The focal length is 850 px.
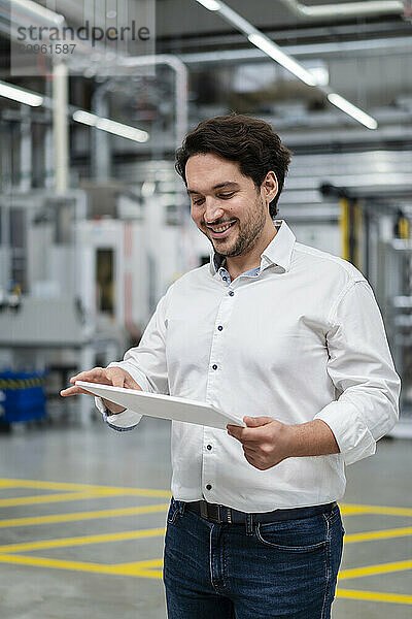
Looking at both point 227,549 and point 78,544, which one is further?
point 78,544

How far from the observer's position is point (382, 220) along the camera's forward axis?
966 cm

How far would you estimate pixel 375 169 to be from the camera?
14383 millimetres

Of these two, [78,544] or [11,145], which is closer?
[78,544]

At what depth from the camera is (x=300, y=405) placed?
150 cm

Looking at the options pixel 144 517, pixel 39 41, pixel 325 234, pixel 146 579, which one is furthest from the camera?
pixel 325 234

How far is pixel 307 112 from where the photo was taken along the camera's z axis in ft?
46.8

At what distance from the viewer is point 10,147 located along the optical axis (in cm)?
1203

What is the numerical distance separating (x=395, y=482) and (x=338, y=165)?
30.8 feet

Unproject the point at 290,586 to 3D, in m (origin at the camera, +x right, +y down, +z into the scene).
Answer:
(0.15, 0.49, 1.52)

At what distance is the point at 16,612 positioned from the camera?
367 centimetres

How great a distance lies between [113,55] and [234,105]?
4.29 meters

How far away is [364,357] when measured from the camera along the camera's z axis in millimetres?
1455

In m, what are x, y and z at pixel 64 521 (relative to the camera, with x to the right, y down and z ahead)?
(-0.84, 1.26, 5.07)

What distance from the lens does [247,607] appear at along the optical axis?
1542 mm

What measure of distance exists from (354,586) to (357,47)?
9249 millimetres

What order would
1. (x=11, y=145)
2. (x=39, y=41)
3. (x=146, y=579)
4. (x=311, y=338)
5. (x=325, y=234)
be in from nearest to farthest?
(x=311, y=338) → (x=146, y=579) → (x=39, y=41) → (x=11, y=145) → (x=325, y=234)

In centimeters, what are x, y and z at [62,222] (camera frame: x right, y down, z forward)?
(-163, -99, 966)

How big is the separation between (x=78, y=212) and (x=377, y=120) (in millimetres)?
6079

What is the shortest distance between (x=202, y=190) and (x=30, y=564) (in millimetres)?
3276

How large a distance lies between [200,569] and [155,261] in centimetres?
1065

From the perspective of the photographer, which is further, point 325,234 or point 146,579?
point 325,234

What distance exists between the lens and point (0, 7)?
342 inches
